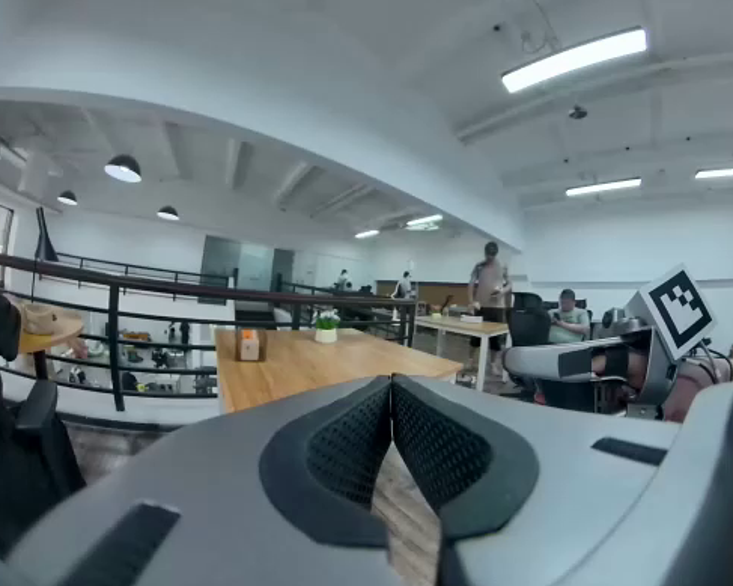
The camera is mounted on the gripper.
Q1. Find the depth of the spot at pixel 524,89.
(a) 316 cm
(b) 176 cm
(c) 567 cm
A1. b

Q2. The spot at pixel 533,243 — depth?
(a) 430 cm
(b) 864 cm
A2. a

Q3. camera to the spot at pixel 532,204 distance pls
(a) 187 cm
(b) 405 cm
A3. b

Q4. What's the z-distance of the spot at pixel 581,177 from the camera?
(a) 557 cm
(b) 278 cm
A4. b

Q5. Say the depth of the spot at pixel 185,140.
(a) 347 cm
(b) 162 cm
A5. a

